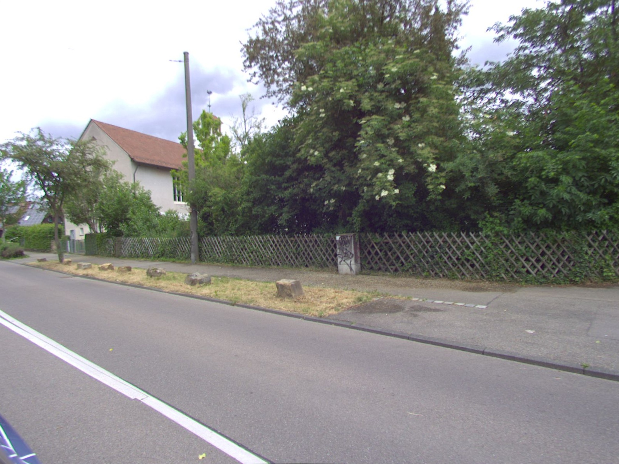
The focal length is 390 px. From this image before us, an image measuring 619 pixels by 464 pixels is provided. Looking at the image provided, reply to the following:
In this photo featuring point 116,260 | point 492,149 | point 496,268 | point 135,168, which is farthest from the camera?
point 135,168

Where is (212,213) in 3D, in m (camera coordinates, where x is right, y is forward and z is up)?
(-4.19, 16.62, 0.78)

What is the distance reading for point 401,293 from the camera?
26.7 ft

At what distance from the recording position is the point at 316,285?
32.0 ft

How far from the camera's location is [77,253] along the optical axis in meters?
28.7

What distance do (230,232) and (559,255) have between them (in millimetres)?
11521

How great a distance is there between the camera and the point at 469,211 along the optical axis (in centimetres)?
985

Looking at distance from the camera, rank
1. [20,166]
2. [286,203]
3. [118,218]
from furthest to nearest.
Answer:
[118,218], [20,166], [286,203]

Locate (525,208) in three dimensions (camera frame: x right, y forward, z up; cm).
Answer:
(487, 878, 50)

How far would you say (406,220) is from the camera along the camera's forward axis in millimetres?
10754

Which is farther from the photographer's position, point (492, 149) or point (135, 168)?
point (135, 168)

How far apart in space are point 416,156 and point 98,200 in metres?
23.7

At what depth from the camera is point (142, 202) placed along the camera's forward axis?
25.1 meters

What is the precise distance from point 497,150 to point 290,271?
6.99 meters

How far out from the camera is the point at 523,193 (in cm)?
934

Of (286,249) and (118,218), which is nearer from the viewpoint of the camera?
(286,249)

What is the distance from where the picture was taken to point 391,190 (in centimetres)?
1095

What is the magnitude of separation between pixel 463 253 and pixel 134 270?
12534 millimetres

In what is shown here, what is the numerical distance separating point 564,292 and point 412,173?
156 inches

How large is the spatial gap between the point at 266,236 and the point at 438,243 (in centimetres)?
701

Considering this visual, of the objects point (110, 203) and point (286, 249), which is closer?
point (286, 249)

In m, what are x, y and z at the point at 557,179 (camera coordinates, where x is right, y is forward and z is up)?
(5.72, 9.03, 1.18)

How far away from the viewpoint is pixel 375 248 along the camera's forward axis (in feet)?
36.9
